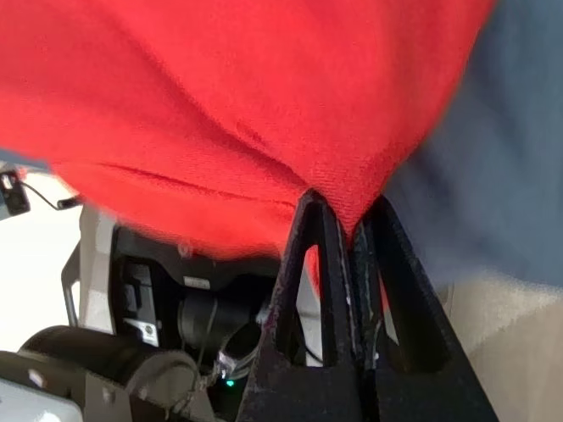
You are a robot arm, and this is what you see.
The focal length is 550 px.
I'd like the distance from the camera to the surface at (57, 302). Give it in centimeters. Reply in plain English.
Seen from the camera, the surface at (57, 302) lies at a depth of 133.5 cm.

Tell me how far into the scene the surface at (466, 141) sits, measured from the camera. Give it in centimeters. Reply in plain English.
From where the picture was taken, the surface at (466, 141) is about 19.5 cm away.

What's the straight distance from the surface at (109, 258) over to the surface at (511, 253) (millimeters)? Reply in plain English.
distance from the surface at (109, 258) to the surface at (511, 253) is roughly 704 mm

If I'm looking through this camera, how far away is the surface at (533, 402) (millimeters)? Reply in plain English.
The distance between the lens and the surface at (533, 402) is 826 mm.

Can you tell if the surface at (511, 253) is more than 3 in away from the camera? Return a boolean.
True

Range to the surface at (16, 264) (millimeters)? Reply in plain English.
The camera is separated from the surface at (16, 264) by 1361 mm.

